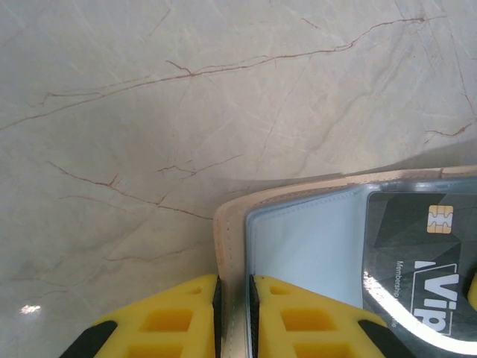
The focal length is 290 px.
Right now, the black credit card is 7.3 cm from the gripper tips.
